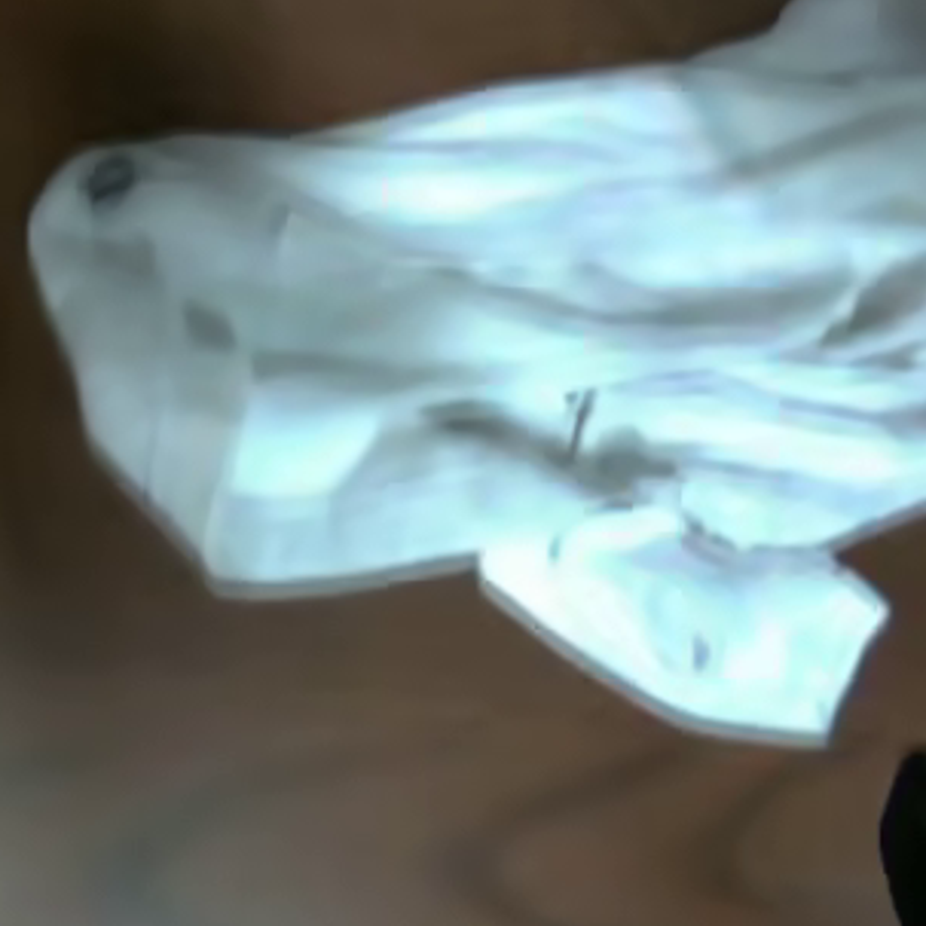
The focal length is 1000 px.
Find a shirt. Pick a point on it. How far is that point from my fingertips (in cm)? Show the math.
Where the fingertips would meet: pixel (385, 799), depth ≈ 9.5 cm
Shirt: pixel (637, 356), depth ≈ 35.7 cm
Forward = object depth − fingertip depth = 35.7 − 9.5 = 26.2 cm
Right of the fingertips ≈ 8.8 cm
Down from the fingertips ≈ -6.7 cm
Straight-line distance = √(forward² + right² + down²) = √(26.2² + 8.8² + (-6.7)²) = 28.4 cm
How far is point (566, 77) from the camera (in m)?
0.383
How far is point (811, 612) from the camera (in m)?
0.376
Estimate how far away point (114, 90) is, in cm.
32.3
